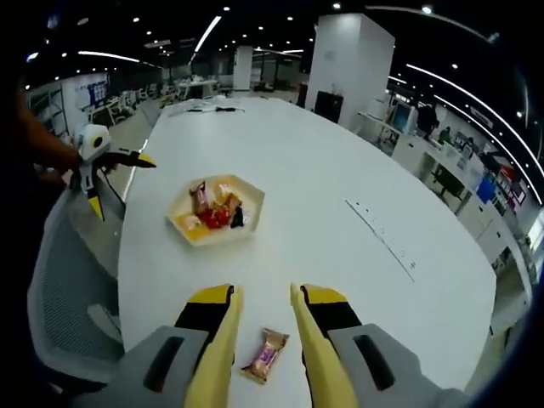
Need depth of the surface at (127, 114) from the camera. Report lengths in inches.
154.6 in
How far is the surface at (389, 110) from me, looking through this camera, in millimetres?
1809 mm
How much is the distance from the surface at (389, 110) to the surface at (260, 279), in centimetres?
272.5 cm
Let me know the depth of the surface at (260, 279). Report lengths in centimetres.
29.0 cm
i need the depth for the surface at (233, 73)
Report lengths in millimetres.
4727 mm
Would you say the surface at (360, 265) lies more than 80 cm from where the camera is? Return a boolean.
false
